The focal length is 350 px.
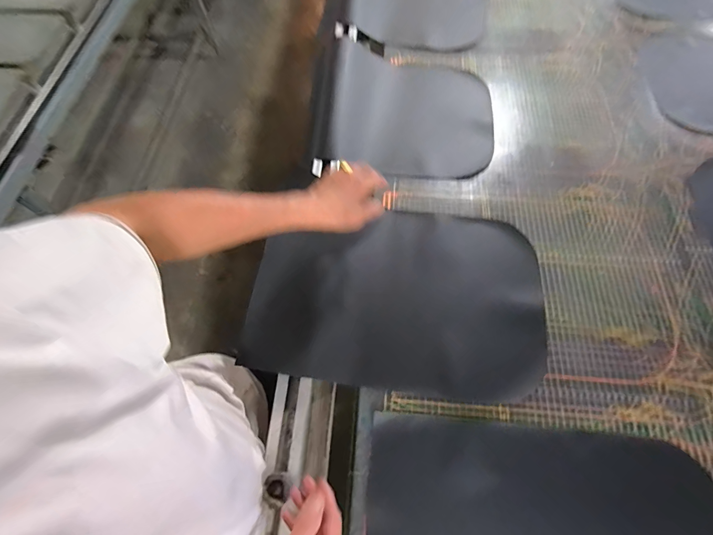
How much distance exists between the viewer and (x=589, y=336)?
0.555 meters

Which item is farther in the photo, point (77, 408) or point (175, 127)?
point (175, 127)

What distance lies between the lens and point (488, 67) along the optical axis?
80.1 centimetres

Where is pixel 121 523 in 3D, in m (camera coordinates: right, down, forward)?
(-0.109, 0.119, 0.160)

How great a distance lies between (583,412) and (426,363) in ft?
0.770

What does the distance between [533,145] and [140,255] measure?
0.730 meters

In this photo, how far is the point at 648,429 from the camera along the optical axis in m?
0.493

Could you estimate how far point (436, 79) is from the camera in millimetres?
784

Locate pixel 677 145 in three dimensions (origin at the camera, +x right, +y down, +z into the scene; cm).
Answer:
(65.3, -24.8, 70.5)

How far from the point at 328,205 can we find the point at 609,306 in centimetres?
49.2

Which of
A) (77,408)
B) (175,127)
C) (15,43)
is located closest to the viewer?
(77,408)

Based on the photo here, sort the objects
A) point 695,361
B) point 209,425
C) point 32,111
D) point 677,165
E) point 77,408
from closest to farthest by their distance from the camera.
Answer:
point 77,408 < point 209,425 < point 695,361 < point 677,165 < point 32,111

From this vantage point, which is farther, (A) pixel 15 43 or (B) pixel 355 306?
(A) pixel 15 43

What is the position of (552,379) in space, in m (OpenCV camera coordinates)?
(0.298, 0.170, 0.528)

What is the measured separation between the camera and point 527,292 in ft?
1.901

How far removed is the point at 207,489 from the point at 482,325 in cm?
44.4

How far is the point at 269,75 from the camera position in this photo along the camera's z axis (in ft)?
5.528

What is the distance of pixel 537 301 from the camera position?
1.887 ft

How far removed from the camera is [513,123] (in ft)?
2.418

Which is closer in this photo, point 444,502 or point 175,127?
point 444,502

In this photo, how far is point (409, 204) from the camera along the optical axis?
0.664 m

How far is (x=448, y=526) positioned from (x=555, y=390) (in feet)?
0.812

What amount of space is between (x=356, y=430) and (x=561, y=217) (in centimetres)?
52.6
